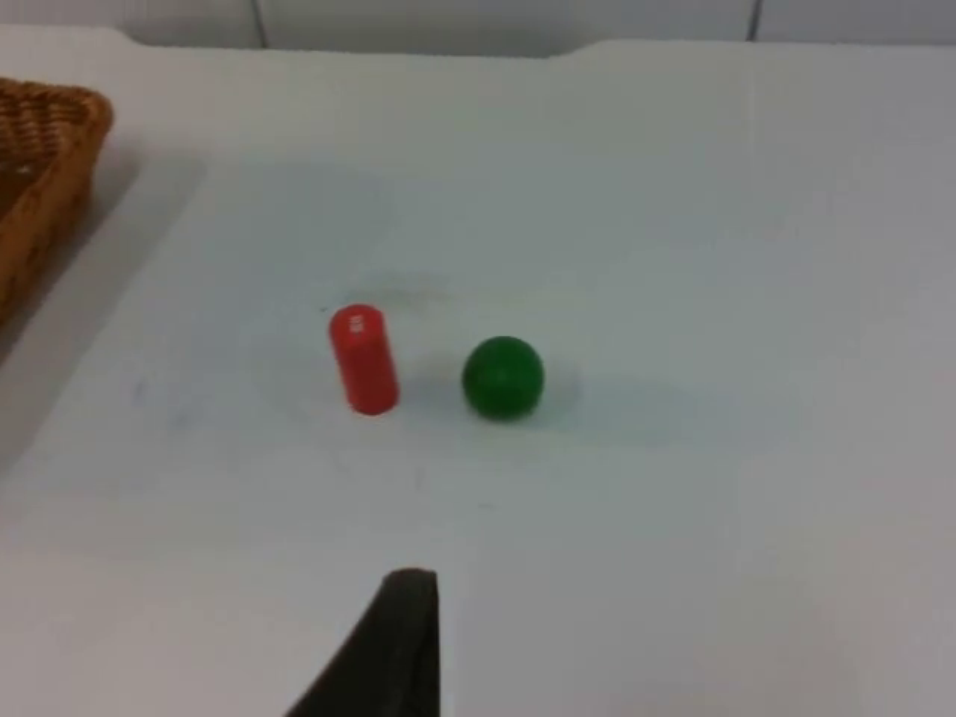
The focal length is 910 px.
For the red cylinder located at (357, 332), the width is 0.03 meters.
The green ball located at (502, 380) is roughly 0.04 meters across.
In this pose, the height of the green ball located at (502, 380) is 0.04 meters.
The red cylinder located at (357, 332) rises 0.06 meters from the table.
